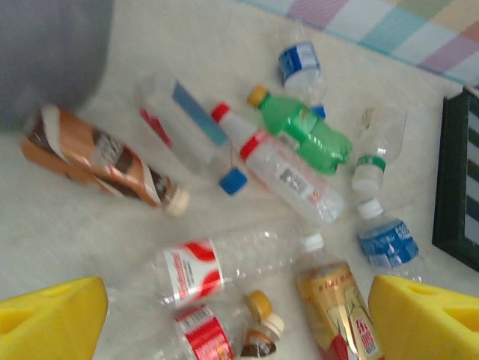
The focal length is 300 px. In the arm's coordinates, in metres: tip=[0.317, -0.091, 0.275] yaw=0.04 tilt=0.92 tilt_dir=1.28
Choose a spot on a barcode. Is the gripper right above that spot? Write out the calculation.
Barcode: pixel (193, 320)
Where the gripper would land: (150, 300)
Gap right in the picture ~ 0.040 m
Gap up in the picture ~ -0.018 m
Picture right, in the arm's axes = (cos(yaw), sin(yaw)) = (cos(0.04), sin(0.04)) = (0.999, 0.040)
Picture up, in the arm's axes = (-sin(yaw), cos(yaw)) = (-0.040, 0.999)
Move = gap right * picture right + gap up * picture up = 0.040 * (0.999, 0.040) + (-0.018) * (-0.040, 0.999) = (0.041, -0.016) m
Target = tip + move = (0.317, -0.091) + (0.041, -0.016) = (0.358, -0.107) m
Distance to move = sqrt(0.041**2 + (-0.016)**2) = 0.044 m
Lined up (within 0.02 m)? 0.044 >= 0.02, so no
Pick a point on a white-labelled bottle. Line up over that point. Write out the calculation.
White-labelled bottle: pixel (285, 172)
Where the gripper would land: (150, 300)
Gap right in the picture ~ 0.144 m
Gap up in the picture ~ 0.142 m
Picture right, in the arm's axes = (cos(yaw), sin(yaw)) = (cos(0.04), sin(0.04)) = (0.999, 0.040)
Picture up, in the arm's axes = (-sin(yaw), cos(yaw)) = (-0.040, 0.999)
Move = gap right * picture right + gap up * picture up = 0.144 * (0.999, 0.040) + 0.142 * (-0.040, 0.999) = (0.138, 0.148) m
Target = tip + move = (0.317, -0.091) + (0.138, 0.148) = (0.455, 0.057) m
Distance to move = sqrt(0.138**2 + 0.148**2) = 0.202 m
Lined up before moving (within 0.02 m)? 0.202 >= 0.02, so no
